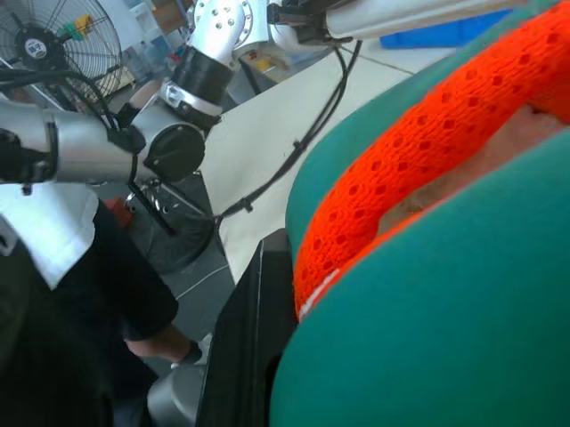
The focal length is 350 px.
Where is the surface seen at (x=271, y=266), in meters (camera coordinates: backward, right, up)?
(-0.073, -0.002, -0.011)

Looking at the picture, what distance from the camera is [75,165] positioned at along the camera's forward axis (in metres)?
0.291

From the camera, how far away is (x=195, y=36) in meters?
0.310

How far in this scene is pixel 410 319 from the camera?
4.8 cm

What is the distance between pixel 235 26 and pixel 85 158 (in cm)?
17.2

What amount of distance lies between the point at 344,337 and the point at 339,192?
0.93 inches

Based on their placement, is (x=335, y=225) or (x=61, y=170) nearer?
(x=335, y=225)

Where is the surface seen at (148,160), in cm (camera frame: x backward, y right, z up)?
(-32.3, -12.2, 4.9)

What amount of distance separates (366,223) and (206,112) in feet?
1.000

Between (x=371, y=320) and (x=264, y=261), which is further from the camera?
(x=264, y=261)

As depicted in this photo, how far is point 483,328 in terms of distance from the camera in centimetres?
4.5

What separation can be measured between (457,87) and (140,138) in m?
0.305

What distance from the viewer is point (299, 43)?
11.25 inches

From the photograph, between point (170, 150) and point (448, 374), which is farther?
point (170, 150)

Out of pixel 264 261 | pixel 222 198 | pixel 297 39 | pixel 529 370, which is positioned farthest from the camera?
pixel 222 198

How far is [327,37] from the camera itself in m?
0.275

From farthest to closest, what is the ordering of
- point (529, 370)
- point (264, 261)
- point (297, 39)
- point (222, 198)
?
point (222, 198) → point (297, 39) → point (264, 261) → point (529, 370)

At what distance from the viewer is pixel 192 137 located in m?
0.337

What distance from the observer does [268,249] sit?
78mm

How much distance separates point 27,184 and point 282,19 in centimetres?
24.9

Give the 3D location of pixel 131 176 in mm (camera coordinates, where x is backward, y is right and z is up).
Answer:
(-324, -138, 34)

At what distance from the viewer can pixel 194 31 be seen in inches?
12.21

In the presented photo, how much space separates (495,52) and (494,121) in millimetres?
12
